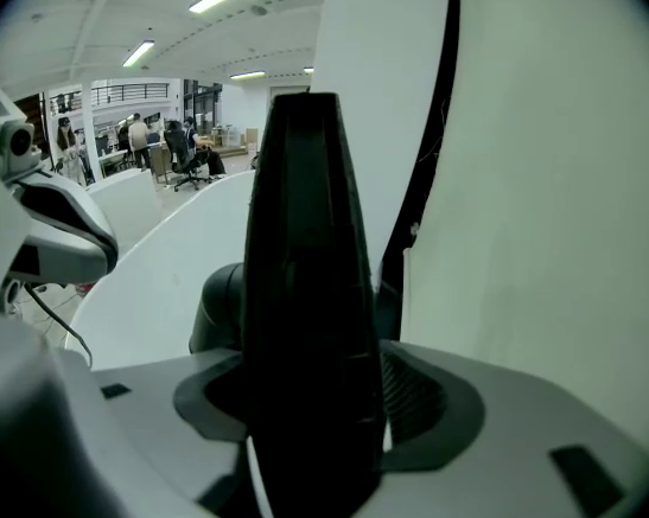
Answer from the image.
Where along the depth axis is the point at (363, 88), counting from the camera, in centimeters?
21.6 centimeters
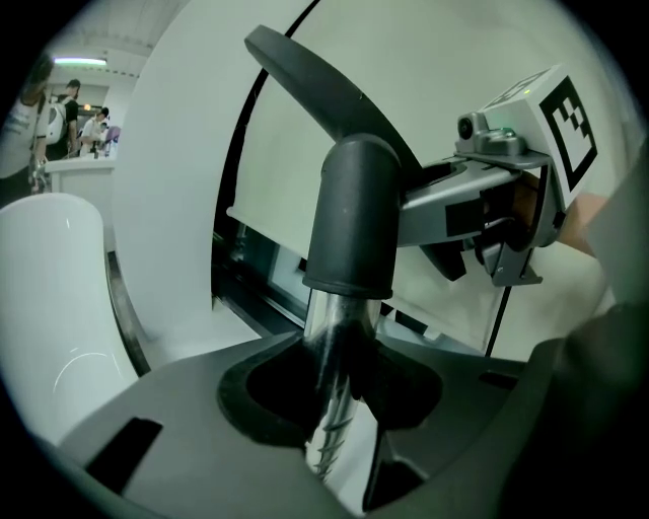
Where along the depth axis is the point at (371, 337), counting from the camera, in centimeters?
7.6 centimeters
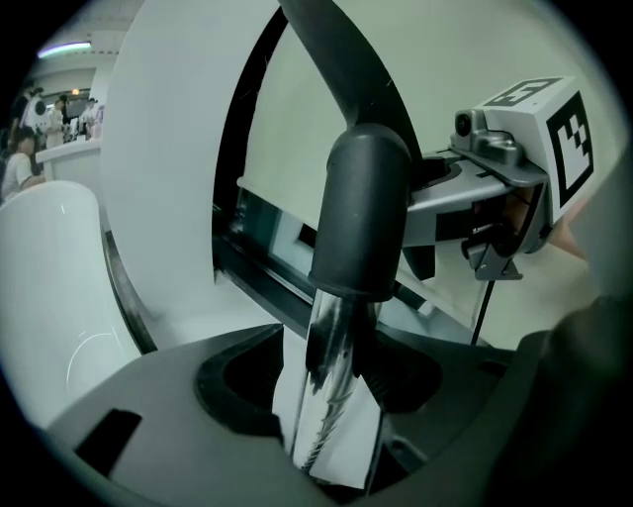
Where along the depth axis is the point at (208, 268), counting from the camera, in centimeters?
35.2 centimeters
